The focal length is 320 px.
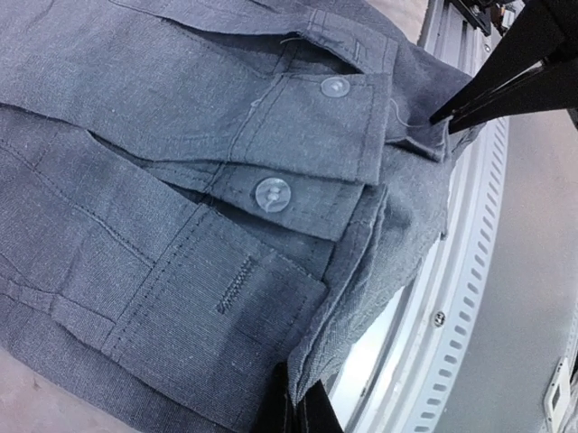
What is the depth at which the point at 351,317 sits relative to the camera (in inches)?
3.65

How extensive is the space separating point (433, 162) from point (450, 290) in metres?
0.12

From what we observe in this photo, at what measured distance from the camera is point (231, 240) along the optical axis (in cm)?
10.6

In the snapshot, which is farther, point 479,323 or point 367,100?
point 479,323

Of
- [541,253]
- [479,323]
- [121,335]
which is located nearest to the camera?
[121,335]

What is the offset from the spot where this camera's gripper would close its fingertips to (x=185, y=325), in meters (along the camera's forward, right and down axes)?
(0.002, -0.035, -0.016)

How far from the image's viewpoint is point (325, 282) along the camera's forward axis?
0.323ft

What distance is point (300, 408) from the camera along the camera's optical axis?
7.1 centimetres

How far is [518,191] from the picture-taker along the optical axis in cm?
25.7

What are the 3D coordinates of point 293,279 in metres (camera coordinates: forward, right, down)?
(0.100, 0.001, 0.020)

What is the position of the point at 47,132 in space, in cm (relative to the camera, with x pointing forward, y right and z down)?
(9.7, -9.5, -3.3)

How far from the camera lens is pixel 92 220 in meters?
0.10

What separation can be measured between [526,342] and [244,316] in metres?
0.32

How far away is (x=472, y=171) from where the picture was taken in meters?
0.22

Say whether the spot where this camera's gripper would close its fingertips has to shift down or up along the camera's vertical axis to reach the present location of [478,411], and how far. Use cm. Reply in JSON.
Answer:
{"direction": "down", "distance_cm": 12.0}

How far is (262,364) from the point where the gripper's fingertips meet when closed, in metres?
0.01

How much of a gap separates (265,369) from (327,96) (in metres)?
0.10

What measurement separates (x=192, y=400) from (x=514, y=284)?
282 mm

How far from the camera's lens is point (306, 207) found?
101 millimetres

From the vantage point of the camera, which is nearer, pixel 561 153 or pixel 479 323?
pixel 479 323

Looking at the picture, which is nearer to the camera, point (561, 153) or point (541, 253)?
point (541, 253)

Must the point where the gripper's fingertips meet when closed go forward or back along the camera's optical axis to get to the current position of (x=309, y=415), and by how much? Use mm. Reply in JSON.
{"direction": "back", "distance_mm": 30}

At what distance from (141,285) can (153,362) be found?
0.03m

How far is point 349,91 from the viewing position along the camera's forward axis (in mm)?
113

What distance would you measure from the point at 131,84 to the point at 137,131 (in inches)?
0.86

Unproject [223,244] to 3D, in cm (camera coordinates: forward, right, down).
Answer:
(10.5, -2.2, 0.9)

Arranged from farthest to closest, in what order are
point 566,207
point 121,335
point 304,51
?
point 566,207 > point 304,51 > point 121,335
